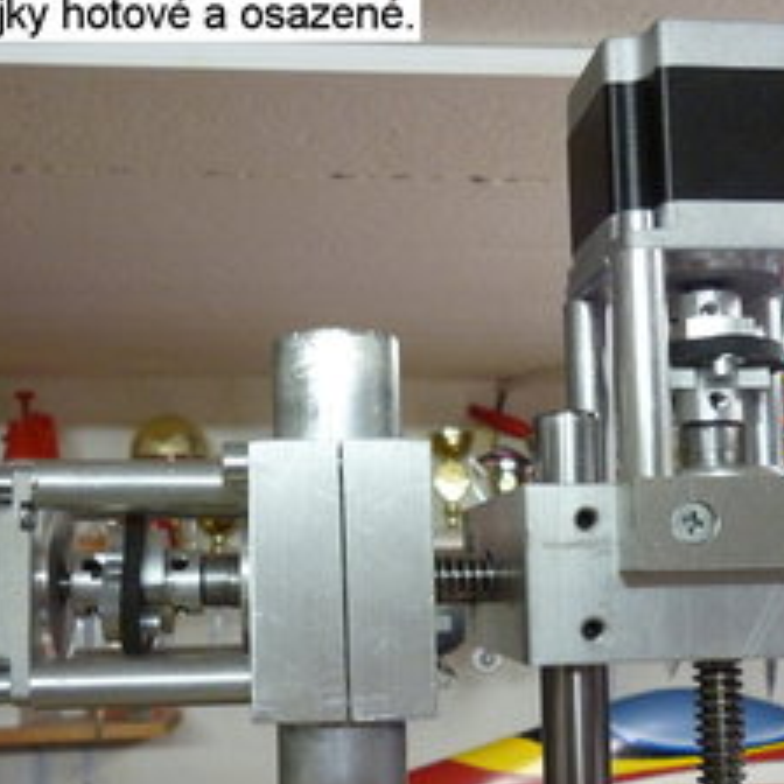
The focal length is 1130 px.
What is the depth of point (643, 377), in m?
0.256
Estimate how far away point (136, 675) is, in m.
0.272
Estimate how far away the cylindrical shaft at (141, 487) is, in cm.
28.3
